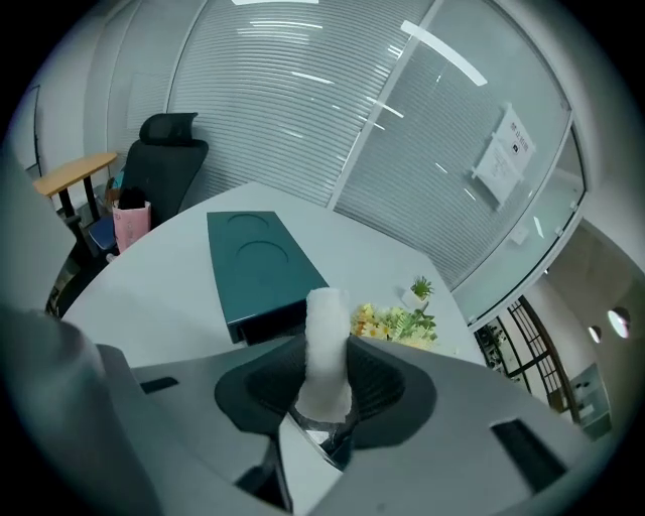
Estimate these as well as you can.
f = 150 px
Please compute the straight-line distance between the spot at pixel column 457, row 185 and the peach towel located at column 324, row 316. I can't see the peach towel here.
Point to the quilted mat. The camera can't see the quilted mat from here.
